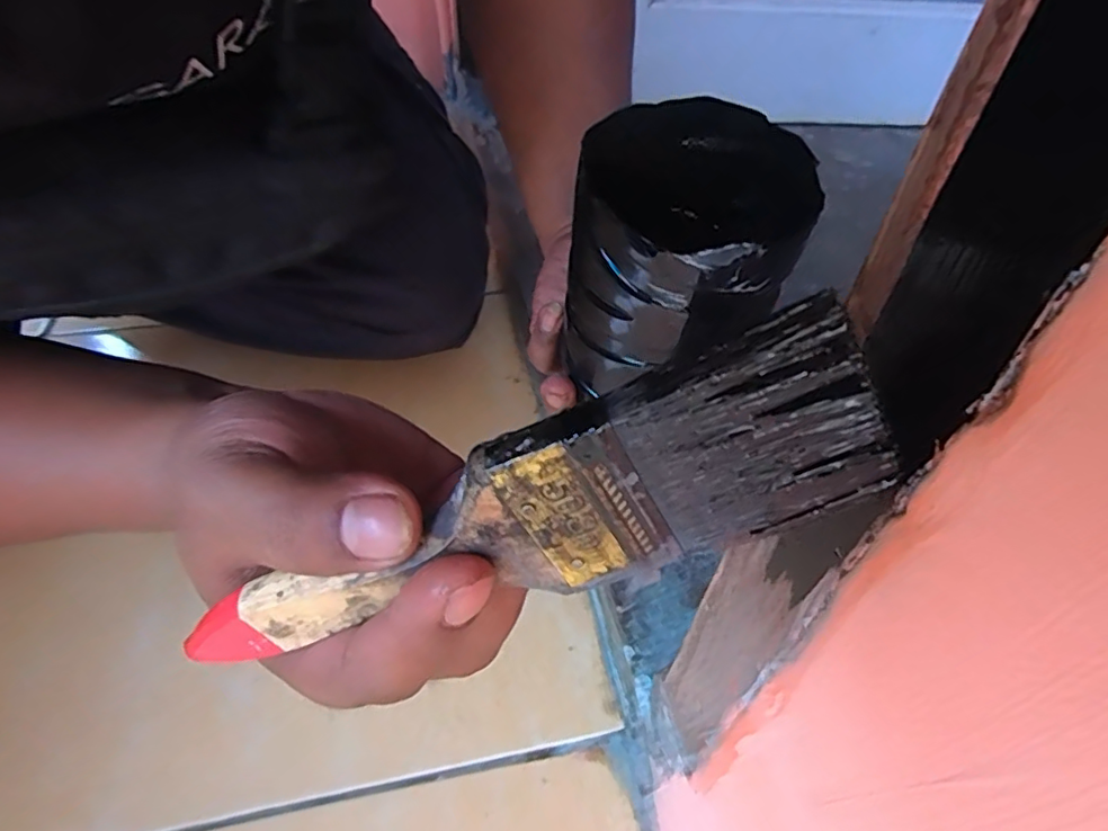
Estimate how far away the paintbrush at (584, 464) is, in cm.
13.8
